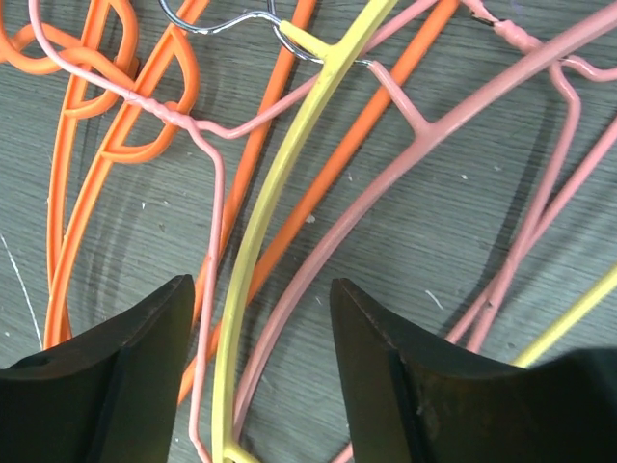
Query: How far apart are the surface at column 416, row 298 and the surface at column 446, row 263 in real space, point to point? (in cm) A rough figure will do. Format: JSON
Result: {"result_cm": 2}
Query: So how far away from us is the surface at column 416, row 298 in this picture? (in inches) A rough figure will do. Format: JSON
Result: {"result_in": 7}
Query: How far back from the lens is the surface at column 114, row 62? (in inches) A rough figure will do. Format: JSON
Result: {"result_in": 7}
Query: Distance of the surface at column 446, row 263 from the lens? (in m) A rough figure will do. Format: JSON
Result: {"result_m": 0.17}
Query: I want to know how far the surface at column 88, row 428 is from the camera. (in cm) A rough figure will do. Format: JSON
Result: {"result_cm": 6}
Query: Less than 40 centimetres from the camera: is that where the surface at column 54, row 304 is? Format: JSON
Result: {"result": true}
